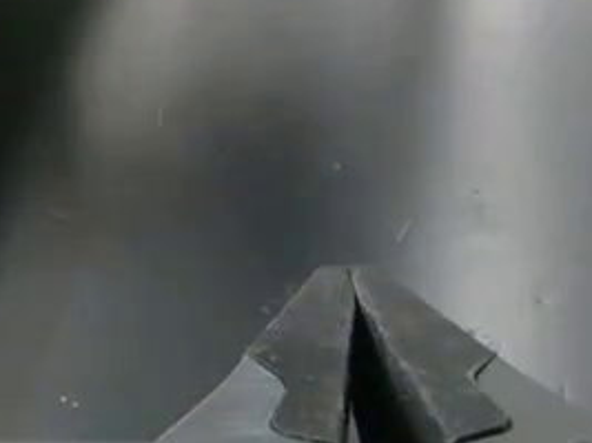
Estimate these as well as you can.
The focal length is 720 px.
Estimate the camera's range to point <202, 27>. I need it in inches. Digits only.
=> 10.3
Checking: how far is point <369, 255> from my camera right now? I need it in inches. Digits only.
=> 8.2
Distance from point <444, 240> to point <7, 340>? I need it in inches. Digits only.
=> 5.1
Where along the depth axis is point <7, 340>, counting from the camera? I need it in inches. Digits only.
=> 8.3
